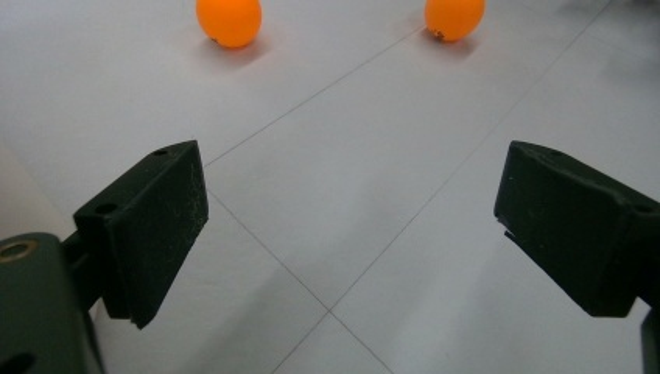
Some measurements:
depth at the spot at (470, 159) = 186 mm
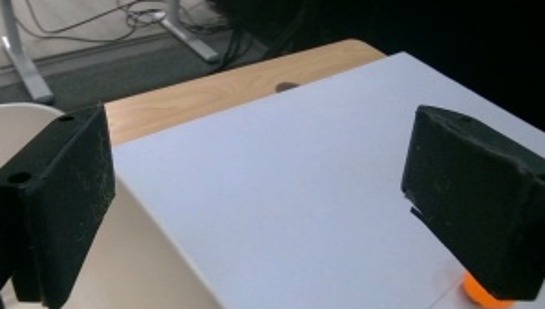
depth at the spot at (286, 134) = 477 mm
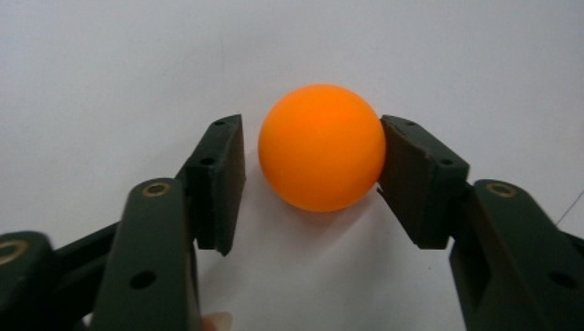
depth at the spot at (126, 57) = 129 mm
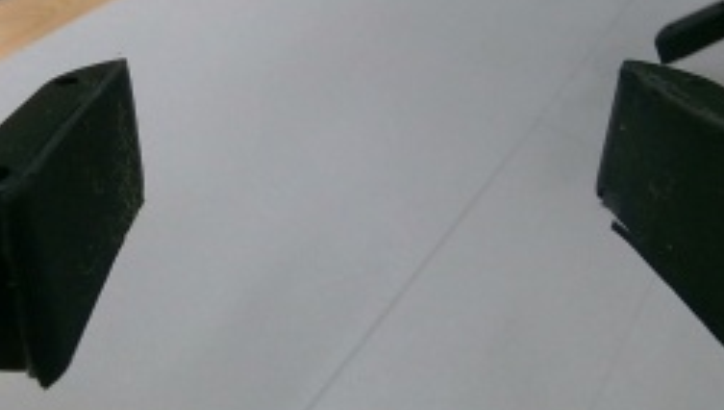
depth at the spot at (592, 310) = 299 mm
